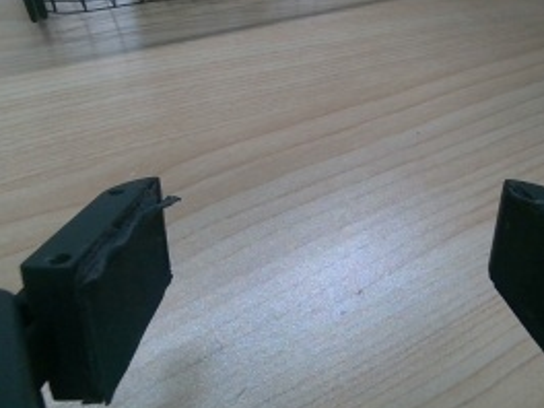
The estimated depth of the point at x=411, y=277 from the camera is 155 mm.
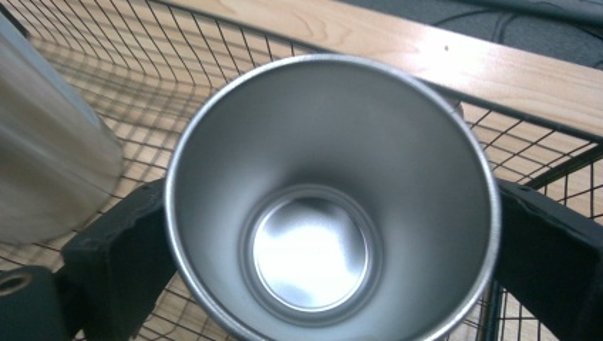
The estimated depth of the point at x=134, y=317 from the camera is 66 mm.
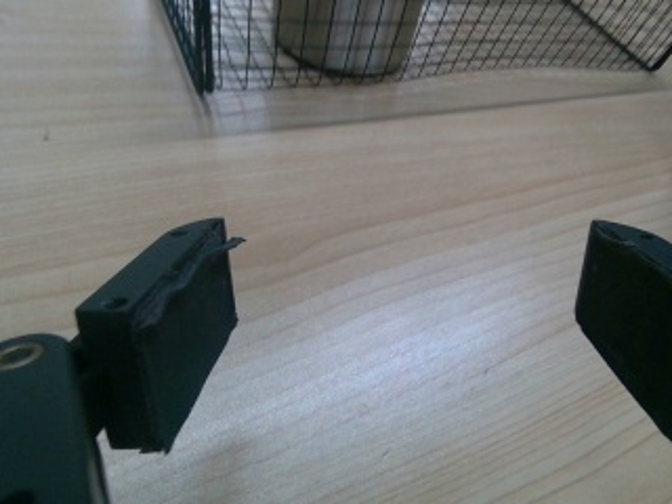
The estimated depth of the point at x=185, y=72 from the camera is 245 mm.
